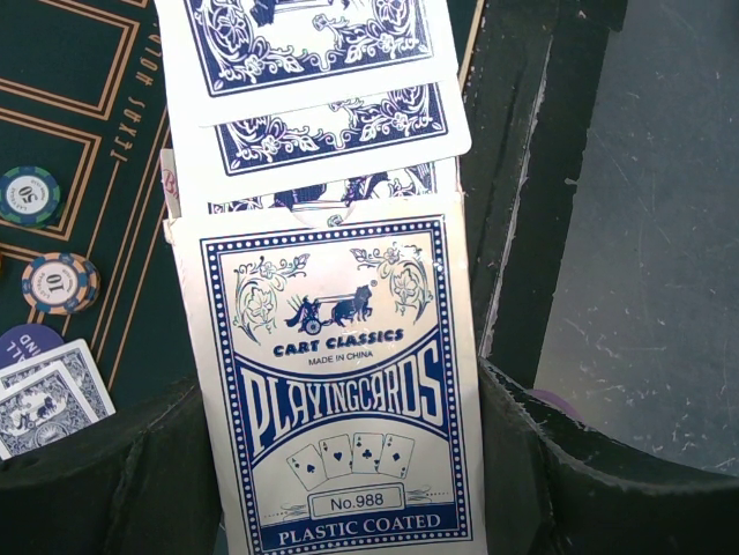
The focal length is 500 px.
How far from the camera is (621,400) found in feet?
1.312

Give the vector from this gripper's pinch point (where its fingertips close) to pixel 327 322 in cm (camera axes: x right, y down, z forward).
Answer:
(-0.4, -1.6, -3.7)

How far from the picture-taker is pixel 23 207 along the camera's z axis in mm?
337

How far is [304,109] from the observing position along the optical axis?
4.27 inches

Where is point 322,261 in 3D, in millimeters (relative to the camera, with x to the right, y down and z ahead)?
(-10, -3, 110)

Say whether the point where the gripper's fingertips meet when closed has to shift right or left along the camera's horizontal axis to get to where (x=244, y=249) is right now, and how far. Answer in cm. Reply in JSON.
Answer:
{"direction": "left", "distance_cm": 2.2}

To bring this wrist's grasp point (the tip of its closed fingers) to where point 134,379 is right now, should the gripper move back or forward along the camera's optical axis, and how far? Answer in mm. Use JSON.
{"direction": "forward", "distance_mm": 203}

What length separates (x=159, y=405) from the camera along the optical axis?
0.332ft

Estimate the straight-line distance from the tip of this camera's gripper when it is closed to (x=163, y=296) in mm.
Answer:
255

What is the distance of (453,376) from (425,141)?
0.054m

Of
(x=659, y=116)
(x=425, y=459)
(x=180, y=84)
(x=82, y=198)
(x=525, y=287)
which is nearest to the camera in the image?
(x=425, y=459)

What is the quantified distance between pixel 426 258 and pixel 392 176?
0.020 m

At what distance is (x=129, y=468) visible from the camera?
0.237ft

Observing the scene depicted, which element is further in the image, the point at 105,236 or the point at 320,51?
the point at 105,236

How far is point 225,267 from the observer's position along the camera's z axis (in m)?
0.107

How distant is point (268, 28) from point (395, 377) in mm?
82

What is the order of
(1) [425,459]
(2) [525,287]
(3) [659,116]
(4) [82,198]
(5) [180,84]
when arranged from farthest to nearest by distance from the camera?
(3) [659,116] → (2) [525,287] → (4) [82,198] → (5) [180,84] → (1) [425,459]

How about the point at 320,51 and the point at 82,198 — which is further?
the point at 82,198

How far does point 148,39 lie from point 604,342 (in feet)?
1.400

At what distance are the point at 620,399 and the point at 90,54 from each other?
1.602 ft

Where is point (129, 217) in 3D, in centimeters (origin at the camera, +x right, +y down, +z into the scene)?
(-17.2, -4.3, 35.9)

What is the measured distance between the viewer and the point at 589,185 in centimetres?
41.1

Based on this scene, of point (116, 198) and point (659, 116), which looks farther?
point (659, 116)

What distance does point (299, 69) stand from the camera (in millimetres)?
108

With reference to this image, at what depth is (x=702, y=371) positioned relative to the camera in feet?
1.355

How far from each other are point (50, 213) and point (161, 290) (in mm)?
88

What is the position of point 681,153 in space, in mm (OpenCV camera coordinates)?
(274, -109, 427)
